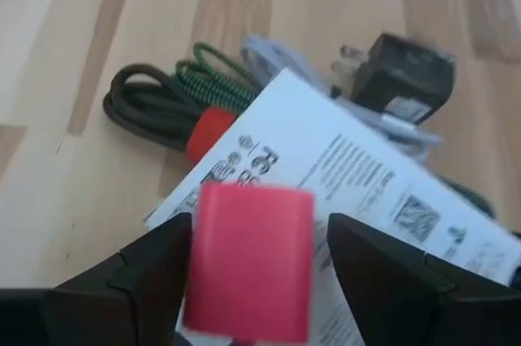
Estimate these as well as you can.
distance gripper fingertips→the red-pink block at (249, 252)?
About 2.2 cm from the red-pink block at (249, 252).
